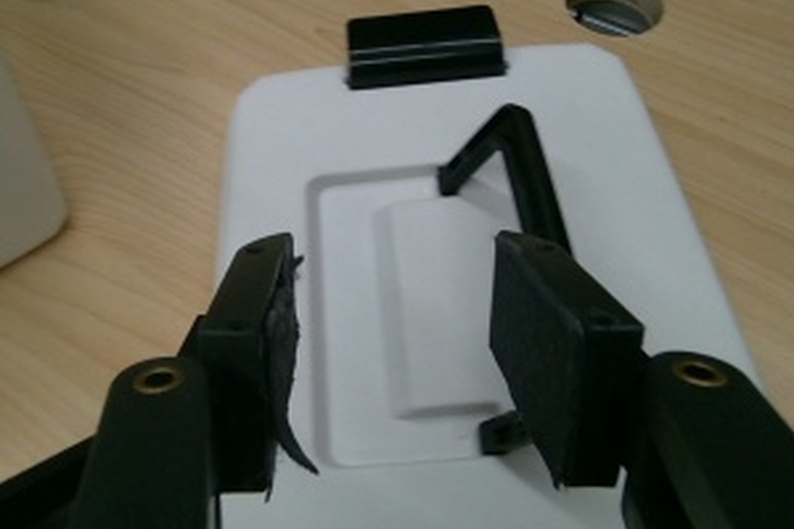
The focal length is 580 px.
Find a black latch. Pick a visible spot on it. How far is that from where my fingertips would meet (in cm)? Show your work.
Where the fingertips would meet: at (394, 271), depth: about 11.2 cm
Black latch: at (422, 46), depth: about 24.4 cm
Forward = object depth - fingertip depth = 24.4 - 11.2 = 13.2 cm
Right of the fingertips: about 2.2 cm
Down from the fingertips: about -8.8 cm
Straight-line distance = sqrt(forward^2 + right^2 + down^2) = sqrt(13.2^2 + 2.2^2 + (-8.8)^2) = 16.0 cm
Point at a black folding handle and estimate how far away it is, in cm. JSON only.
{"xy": [530, 165], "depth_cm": 17.6}
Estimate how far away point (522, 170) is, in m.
0.178
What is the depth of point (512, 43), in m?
0.292
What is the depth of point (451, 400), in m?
0.187
